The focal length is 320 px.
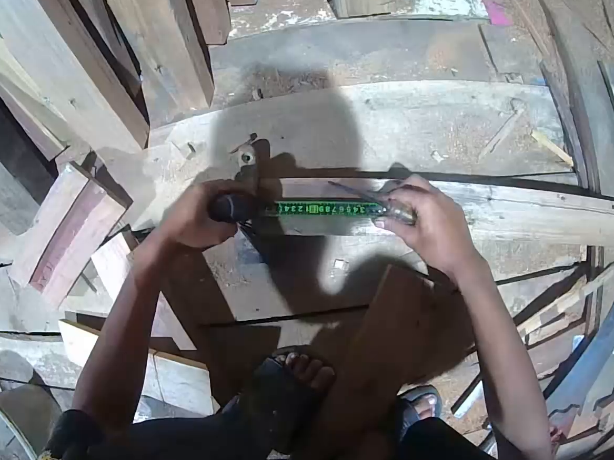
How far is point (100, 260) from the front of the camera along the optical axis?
0.494 meters

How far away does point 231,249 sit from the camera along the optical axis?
1.736ft

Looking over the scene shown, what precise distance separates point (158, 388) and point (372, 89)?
636mm

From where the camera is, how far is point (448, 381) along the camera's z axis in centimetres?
53.5

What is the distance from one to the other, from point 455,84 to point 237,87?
383 millimetres

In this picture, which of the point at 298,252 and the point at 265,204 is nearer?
the point at 265,204

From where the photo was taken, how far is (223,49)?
0.510m

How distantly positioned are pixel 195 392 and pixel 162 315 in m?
0.139

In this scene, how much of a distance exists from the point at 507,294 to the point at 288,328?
0.412 metres

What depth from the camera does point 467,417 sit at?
0.540 metres

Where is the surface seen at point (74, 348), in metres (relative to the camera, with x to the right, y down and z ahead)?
(-0.484, 0.239, 0.512)

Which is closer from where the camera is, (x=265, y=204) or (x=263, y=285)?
(x=265, y=204)

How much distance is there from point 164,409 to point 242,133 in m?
0.579

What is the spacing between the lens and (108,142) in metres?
0.459

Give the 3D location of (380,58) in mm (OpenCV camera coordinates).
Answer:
(131, -300, 500)

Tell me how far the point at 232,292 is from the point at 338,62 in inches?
17.24

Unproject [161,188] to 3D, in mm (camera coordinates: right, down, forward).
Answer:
(-257, -78, 533)

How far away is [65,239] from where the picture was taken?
0.476 meters

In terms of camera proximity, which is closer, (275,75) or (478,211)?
(478,211)

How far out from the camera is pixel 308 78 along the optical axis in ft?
1.666

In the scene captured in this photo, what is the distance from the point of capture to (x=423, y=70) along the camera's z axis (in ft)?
1.624
